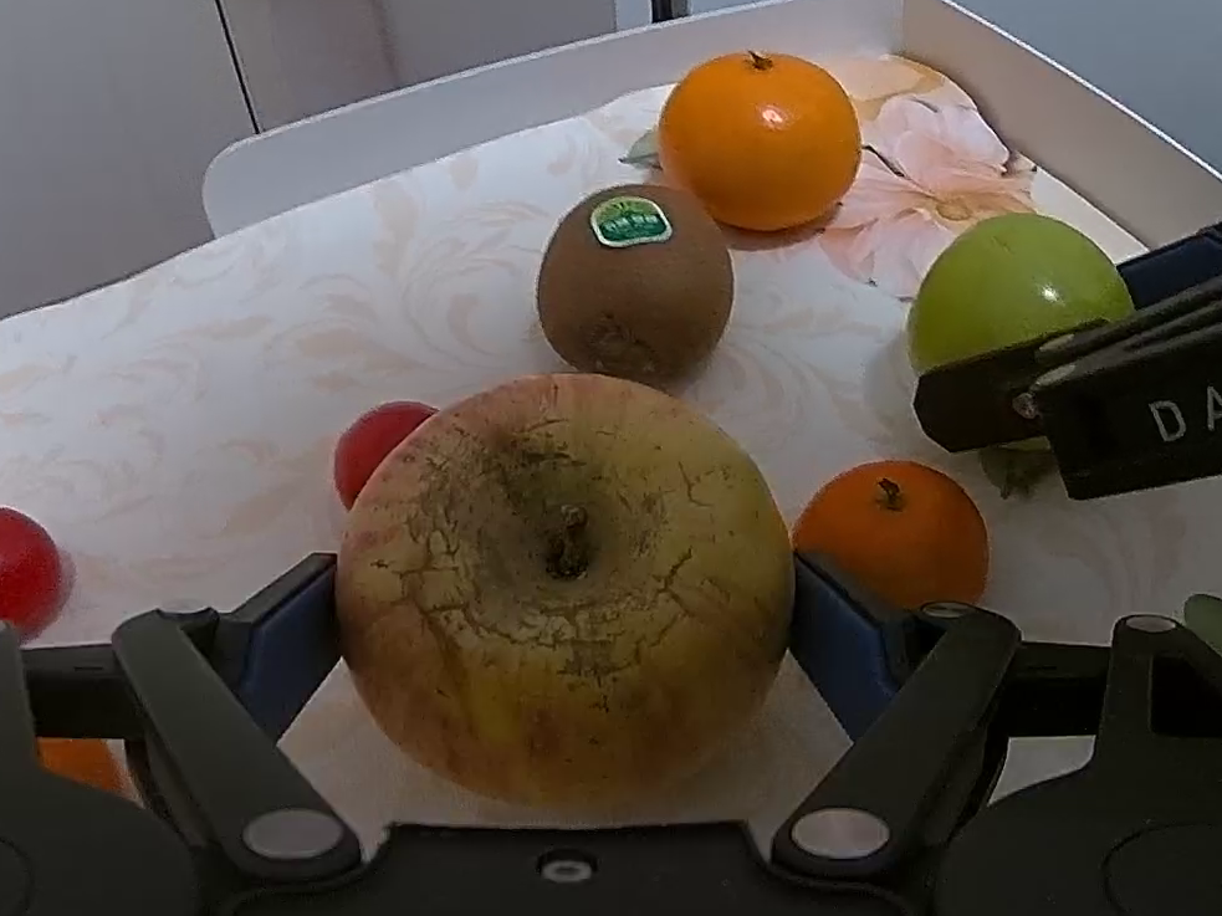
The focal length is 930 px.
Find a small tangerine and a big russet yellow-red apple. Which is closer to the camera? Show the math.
Small tangerine: at (891, 536), depth ≈ 16.1 cm
Big russet yellow-red apple: at (565, 586), depth ≈ 12.4 cm
Compare the depths: 12.4 < 16.1
Answer: big russet yellow-red apple
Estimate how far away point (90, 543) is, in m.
0.212
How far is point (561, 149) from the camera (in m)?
0.309
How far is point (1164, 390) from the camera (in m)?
0.106
